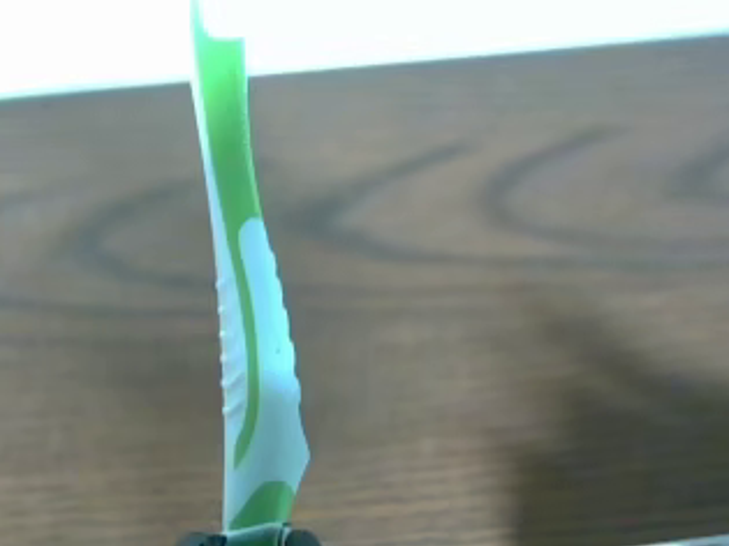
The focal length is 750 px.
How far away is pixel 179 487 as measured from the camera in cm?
29.5

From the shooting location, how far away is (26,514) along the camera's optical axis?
27.8 cm

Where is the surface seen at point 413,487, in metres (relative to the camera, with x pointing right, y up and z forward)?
(0.019, -0.088, 0.312)

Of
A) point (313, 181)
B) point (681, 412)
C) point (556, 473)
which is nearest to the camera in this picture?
point (556, 473)

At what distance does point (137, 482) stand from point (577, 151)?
283mm

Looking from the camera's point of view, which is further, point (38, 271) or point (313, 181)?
point (313, 181)

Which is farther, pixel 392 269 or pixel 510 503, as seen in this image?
pixel 392 269

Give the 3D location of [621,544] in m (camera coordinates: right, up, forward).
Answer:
(0.100, -0.109, 0.315)

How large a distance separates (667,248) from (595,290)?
0.05 meters

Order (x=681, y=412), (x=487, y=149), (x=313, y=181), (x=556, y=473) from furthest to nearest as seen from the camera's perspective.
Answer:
(x=487, y=149) > (x=313, y=181) > (x=681, y=412) > (x=556, y=473)

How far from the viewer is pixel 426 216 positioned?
0.39 m

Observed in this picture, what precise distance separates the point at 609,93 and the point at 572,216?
9.2 cm

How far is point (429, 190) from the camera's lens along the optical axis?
39.6cm

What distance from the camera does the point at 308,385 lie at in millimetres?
328

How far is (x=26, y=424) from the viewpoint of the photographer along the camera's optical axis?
0.976 feet

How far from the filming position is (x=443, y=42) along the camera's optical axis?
43.2 centimetres

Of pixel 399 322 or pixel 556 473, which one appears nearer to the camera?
pixel 556 473

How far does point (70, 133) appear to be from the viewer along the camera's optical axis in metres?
0.38

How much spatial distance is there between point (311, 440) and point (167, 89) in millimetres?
214

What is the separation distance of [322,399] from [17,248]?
0.535 ft

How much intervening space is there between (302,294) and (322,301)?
0.01 metres

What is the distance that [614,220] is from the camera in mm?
403

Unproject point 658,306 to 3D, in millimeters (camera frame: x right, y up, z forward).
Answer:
(135, -16, 379)
